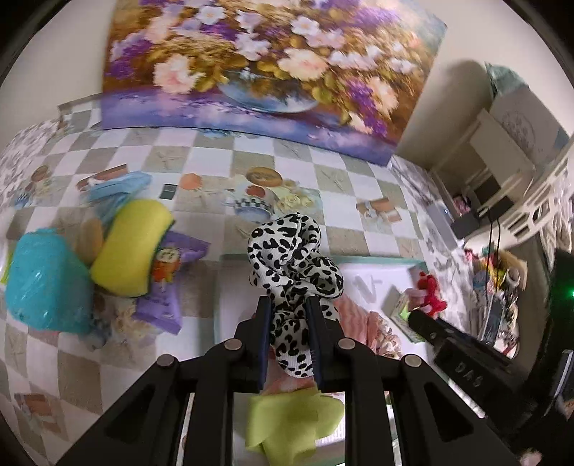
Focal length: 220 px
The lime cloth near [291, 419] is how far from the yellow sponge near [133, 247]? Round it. I get 21 cm.
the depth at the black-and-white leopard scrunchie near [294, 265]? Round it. It's roughly 13 cm from the lens.
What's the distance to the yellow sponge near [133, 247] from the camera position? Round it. Somewhere near 16 cm.
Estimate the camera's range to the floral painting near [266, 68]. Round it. Approximately 26 cm.
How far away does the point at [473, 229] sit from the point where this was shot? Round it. 33 cm or so.
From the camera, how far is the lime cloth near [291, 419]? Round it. Roughly 15 cm.
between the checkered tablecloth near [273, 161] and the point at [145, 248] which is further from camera The more distant is the checkered tablecloth near [273, 161].
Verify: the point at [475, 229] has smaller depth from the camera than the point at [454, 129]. Yes.
